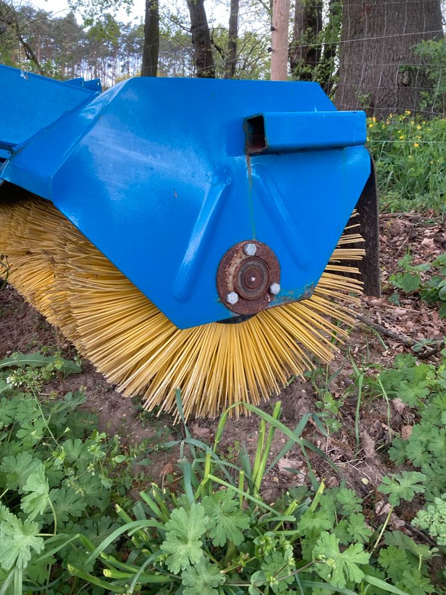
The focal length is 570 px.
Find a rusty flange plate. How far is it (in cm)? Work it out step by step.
Location: (248, 277)
Endpoints: (238, 313), (256, 241)
Apparent size = sqrt((256 - 238)^2 + (313 - 241)^2) = 74 px
True size ≈ 10.2 cm
Distance = focal length * true size / apparent size = 570 * 10.2 / 74 = 78.6 cm
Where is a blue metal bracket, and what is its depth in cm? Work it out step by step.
Location: (304, 131)
Endpoints: (246, 134), (365, 127)
Apparent size = sqrt((365 - 246)^2 + (134 - 127)^2) = 119 px
True size ≈ 16.3 cm
Distance = focal length * true size / apparent size = 570 * 16.3 / 119 = 78.1 cm
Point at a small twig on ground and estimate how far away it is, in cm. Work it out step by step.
Location: (386, 331)
Endpoints: (356, 315), (413, 344)
Apparent size = sqrt((413 - 356)^2 + (344 - 315)^2) = 64 px
True size ≈ 12.8 cm
Distance = focal length * true size / apparent size = 570 * 12.8 / 64 = 114.0 cm
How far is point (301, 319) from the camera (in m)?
0.92
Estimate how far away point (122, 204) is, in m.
0.75
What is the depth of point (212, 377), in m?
0.87
